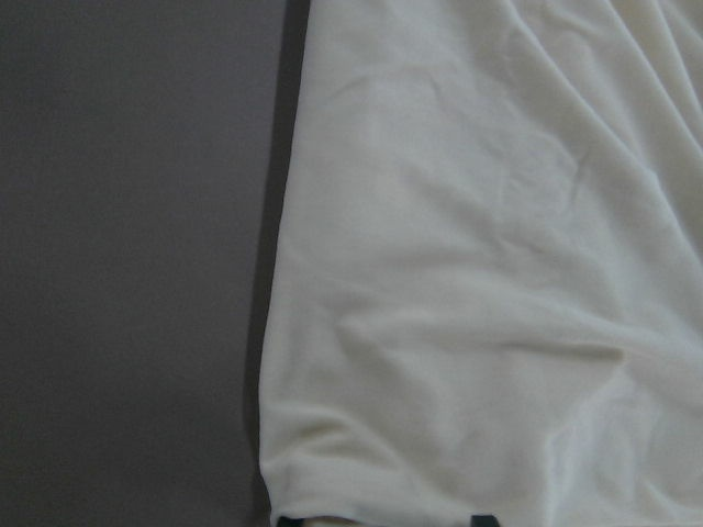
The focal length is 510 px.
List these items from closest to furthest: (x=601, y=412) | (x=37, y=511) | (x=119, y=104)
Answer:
(x=37, y=511) < (x=119, y=104) < (x=601, y=412)

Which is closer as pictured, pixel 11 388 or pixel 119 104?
pixel 11 388

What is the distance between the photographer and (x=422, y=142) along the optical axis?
0.19 metres

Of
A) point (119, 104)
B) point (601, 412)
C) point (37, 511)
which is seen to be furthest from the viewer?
point (601, 412)

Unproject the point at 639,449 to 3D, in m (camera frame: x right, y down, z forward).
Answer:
(0.112, 0.071, 0.198)

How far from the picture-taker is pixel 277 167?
7.05 inches

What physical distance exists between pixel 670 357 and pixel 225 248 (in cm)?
17.7

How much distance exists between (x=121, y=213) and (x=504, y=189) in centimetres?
13.6

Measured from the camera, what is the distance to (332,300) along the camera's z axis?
17.1 centimetres

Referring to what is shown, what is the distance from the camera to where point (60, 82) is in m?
0.16

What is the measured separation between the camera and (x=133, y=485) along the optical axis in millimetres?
149

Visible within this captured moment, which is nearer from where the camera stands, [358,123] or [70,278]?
[70,278]

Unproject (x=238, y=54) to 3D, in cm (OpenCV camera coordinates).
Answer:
(-4.0, -7.5, 18.1)

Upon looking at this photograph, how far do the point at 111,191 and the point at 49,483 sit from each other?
87 millimetres

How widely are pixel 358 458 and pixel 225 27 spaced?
15.4 centimetres

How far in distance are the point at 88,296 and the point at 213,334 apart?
1.51 inches

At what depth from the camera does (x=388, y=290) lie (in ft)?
0.58

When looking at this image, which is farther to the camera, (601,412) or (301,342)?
(601,412)

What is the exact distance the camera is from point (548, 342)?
0.19m

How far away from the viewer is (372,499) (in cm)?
16.1

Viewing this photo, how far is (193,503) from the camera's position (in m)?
0.15

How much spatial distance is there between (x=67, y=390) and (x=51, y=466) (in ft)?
0.07

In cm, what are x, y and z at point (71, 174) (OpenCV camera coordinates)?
(-8.6, -2.8, 15.7)
